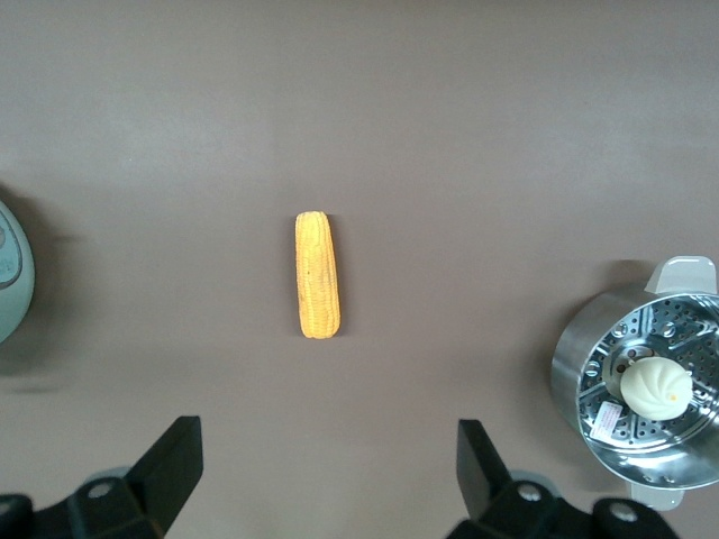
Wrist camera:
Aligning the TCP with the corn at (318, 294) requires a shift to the left.
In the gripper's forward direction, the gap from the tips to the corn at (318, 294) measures 35.4 centimetres.
